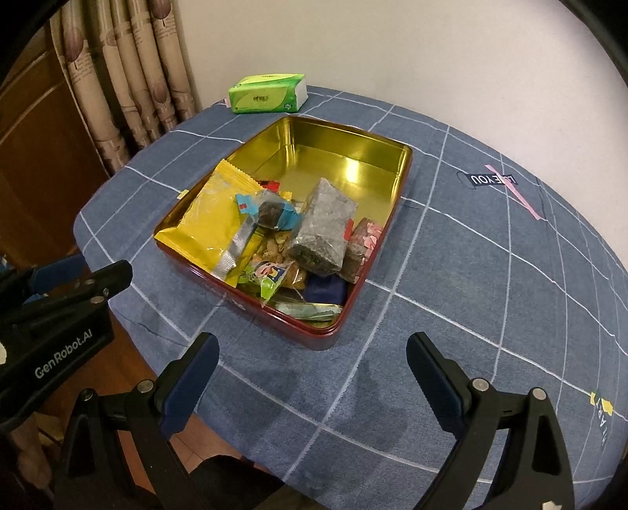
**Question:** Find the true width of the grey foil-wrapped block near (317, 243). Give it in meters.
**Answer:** 0.032 meters

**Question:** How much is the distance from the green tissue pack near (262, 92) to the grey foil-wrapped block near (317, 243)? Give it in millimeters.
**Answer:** 370 millimeters

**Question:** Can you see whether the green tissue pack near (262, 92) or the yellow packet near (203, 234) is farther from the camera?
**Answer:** the green tissue pack

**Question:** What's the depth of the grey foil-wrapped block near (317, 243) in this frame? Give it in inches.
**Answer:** 6.0 inches

